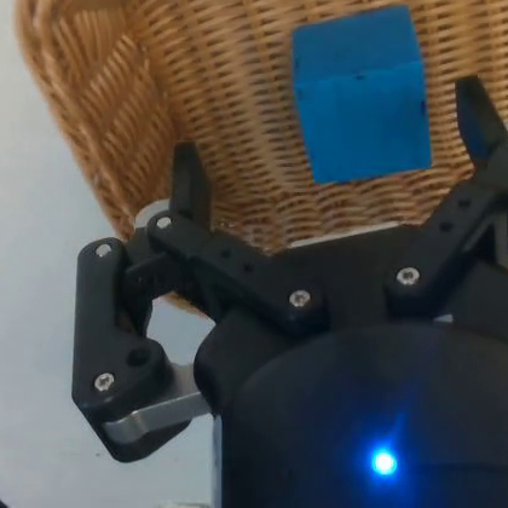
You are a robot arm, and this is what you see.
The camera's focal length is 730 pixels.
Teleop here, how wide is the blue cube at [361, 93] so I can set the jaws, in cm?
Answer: 4.9 centimeters.
